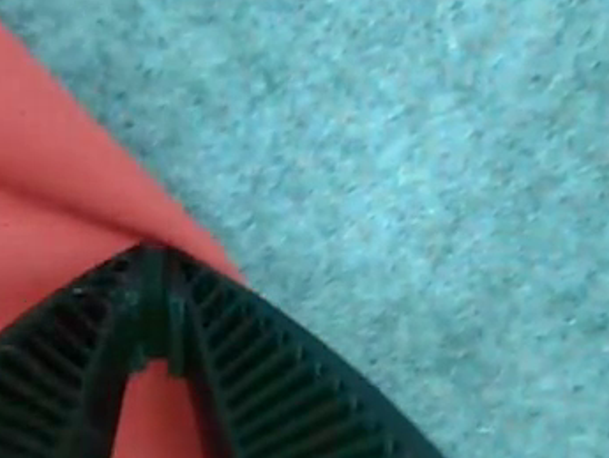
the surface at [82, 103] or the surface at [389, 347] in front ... The surface at [82, 103].
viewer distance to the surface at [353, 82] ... 0.12 m.
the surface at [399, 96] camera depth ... 0.12 m.
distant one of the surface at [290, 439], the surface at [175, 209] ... The surface at [175, 209].
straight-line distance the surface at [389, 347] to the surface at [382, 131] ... 0.04 m.
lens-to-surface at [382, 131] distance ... 0.13 m.
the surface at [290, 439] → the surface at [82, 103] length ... 0.06 m.
